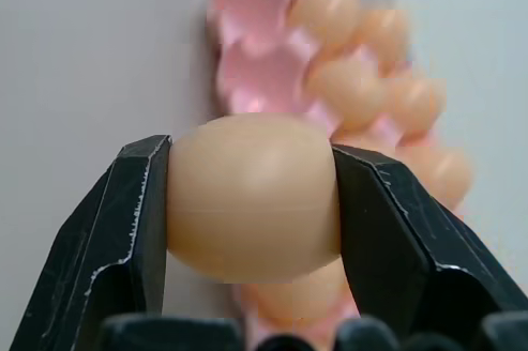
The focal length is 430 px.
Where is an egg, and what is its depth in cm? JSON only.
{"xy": [253, 188], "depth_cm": 8.4}
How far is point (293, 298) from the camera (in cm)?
15.1
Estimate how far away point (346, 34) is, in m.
0.24
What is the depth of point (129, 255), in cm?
6.1
